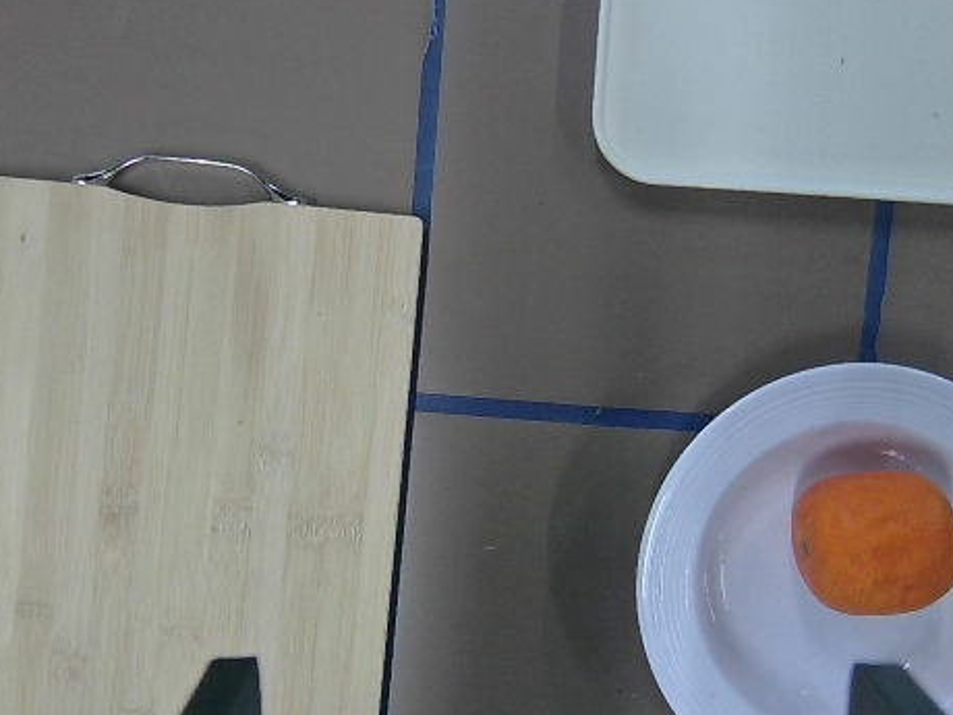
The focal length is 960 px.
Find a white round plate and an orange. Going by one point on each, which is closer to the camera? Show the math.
White round plate: at (751, 655), depth ≈ 50.9 cm
Orange: at (875, 537), depth ≈ 44.7 cm
Compare the depths: 44.7 < 50.9
Answer: orange
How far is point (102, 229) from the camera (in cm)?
49.6
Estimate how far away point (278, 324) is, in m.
0.50
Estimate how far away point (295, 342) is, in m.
0.50
